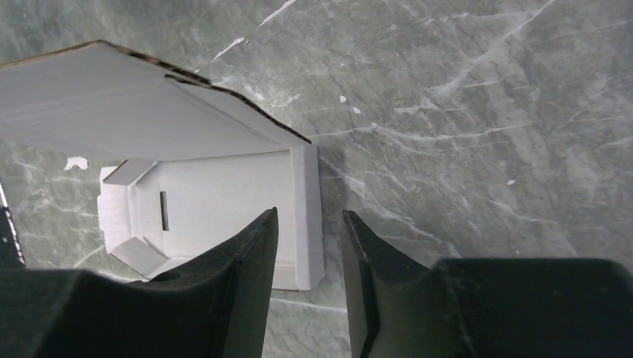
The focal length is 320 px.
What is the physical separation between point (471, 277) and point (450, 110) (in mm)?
148

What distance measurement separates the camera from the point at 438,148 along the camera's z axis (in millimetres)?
169

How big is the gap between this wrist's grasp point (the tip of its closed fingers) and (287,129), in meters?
0.042

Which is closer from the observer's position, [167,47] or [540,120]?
[540,120]

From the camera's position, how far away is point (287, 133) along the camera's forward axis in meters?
0.155

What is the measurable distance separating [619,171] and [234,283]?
0.548 feet

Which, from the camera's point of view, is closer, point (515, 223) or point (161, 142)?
point (515, 223)

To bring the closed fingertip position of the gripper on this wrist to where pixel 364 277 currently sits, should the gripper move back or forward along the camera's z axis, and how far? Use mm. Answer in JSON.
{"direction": "back", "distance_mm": 78}

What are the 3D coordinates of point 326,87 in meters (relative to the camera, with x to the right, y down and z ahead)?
(0.002, -0.053, 0.190)

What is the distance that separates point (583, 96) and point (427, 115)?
0.067 m

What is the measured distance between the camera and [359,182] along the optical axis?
186 mm

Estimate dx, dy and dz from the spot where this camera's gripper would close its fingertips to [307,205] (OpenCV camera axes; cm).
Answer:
(-0.3, -0.3, 2.8)

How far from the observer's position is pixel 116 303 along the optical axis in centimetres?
3.6

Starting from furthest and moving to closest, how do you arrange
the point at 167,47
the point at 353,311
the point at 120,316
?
the point at 167,47
the point at 353,311
the point at 120,316

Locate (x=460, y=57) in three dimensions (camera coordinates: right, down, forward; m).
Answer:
(0.069, -0.061, 0.162)

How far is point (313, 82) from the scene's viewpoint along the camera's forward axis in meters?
0.193

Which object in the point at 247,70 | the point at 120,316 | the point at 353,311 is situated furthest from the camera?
the point at 247,70

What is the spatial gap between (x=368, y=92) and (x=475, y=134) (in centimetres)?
6.1

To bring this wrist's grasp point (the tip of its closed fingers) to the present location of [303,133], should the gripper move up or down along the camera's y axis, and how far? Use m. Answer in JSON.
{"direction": "up", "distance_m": 0.046}

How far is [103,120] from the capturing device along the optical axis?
13.4 cm

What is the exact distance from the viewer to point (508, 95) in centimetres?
15.5

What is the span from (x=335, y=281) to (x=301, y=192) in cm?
6.1

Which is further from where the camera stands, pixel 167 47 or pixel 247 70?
pixel 167 47

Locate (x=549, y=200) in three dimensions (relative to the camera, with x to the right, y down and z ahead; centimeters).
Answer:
(10.7, 1.1, 15.1)

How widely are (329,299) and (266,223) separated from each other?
96mm

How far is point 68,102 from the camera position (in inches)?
4.44

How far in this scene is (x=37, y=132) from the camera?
5.86 inches
